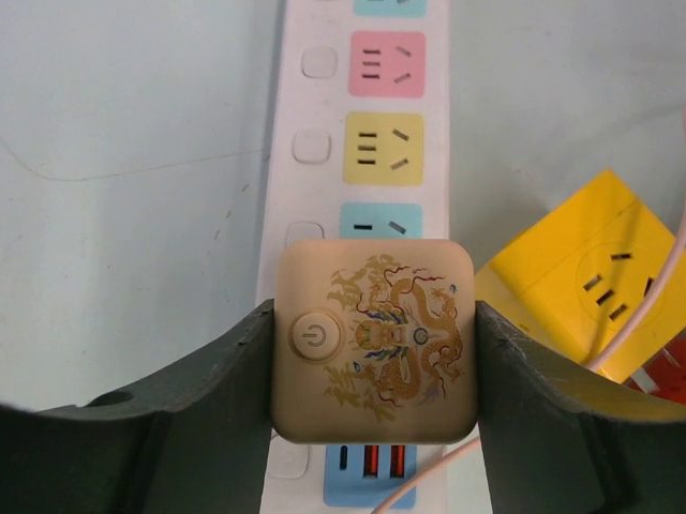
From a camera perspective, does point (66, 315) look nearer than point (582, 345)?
No

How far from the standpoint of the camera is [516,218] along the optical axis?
21.9 cm

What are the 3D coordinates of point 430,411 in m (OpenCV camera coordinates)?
(0.023, 0.041, 0.120)

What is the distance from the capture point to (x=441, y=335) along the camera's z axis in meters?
0.122

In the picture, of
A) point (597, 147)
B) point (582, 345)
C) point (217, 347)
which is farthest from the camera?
point (597, 147)

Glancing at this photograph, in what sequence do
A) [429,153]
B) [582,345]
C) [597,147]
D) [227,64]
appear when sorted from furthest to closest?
[227,64] > [597,147] > [429,153] > [582,345]

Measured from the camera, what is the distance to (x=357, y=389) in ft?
0.405

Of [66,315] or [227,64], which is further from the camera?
[227,64]

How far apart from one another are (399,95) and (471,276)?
4.36 inches

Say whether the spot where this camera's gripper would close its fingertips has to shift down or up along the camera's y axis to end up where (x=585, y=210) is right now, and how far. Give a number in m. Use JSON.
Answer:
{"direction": "up", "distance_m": 0.036}

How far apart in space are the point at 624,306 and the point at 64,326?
0.788 feet

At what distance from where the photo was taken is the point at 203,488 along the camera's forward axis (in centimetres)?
8.4

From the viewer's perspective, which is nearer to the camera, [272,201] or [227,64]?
[272,201]

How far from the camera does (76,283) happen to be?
0.761 ft

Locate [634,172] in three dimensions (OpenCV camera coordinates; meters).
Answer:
(0.147, -0.043, 0.219)

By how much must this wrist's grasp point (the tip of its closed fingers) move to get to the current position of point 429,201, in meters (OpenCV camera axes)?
(0.025, -0.043, 0.046)

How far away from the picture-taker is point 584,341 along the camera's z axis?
0.148 metres

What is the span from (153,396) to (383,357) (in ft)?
0.199

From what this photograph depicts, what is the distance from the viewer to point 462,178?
0.743ft

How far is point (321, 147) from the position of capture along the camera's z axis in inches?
7.95

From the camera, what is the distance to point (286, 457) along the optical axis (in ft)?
0.580

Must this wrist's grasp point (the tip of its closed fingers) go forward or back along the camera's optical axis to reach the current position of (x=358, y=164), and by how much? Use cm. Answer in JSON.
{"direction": "forward", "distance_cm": 5.1}

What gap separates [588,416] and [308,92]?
0.597 ft

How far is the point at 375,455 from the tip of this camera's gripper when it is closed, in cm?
6.0

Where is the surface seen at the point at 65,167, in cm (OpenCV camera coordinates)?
(-14.0, -4.5, 24.6)

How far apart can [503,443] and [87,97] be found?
261 millimetres
